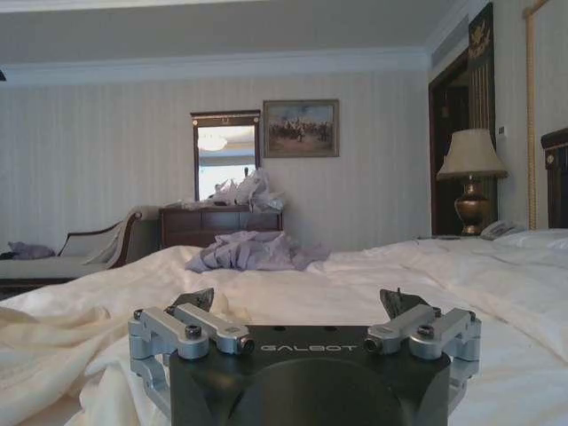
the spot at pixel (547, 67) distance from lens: 1.95 metres
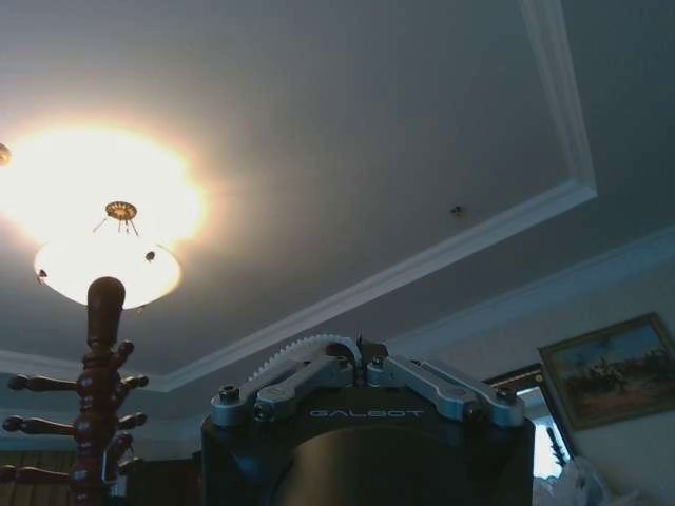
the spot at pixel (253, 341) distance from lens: 3.49 metres
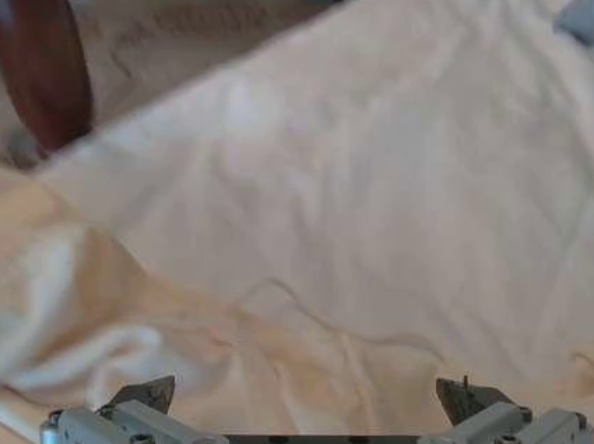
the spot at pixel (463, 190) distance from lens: 0.45 metres
